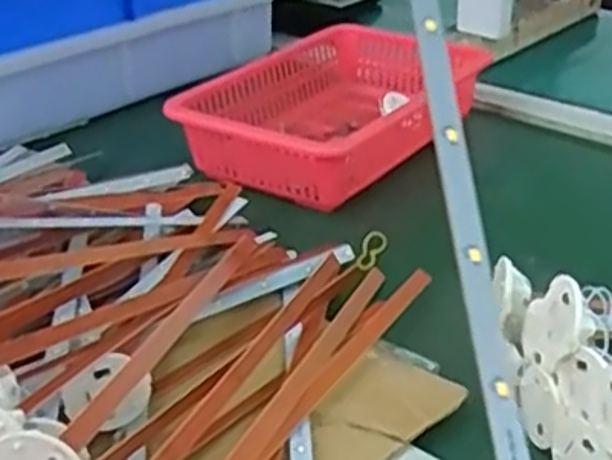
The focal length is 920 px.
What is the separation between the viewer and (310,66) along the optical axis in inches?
32.38

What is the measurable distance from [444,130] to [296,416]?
24.0 cm

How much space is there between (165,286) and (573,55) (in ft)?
2.03

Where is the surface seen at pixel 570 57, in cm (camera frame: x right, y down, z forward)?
(28.2, -18.4, 96.2)

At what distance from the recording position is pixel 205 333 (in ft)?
1.68

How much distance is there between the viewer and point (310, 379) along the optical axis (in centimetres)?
45.9

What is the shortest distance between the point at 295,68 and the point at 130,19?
16.2cm

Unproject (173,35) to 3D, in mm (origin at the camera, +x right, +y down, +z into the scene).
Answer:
(-124, -182, 867)

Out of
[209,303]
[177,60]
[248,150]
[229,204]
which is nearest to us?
[209,303]

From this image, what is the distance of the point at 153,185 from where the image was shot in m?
0.65

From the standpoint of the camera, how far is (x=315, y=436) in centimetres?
44.1

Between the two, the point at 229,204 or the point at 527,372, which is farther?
the point at 229,204

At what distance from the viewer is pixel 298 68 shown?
2.664 feet

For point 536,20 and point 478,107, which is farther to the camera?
point 536,20

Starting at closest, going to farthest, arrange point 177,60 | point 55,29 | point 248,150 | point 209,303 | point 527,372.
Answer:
point 527,372
point 209,303
point 248,150
point 55,29
point 177,60

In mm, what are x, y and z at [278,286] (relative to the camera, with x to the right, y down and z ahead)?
(-16, 34, 549)

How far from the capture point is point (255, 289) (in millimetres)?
538

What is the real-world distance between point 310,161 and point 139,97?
31.0 centimetres

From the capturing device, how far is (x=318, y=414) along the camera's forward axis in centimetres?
45.0

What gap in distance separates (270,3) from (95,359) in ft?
1.98

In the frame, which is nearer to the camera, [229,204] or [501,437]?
[501,437]

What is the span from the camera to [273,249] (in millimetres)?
599

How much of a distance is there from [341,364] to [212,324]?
8.1cm
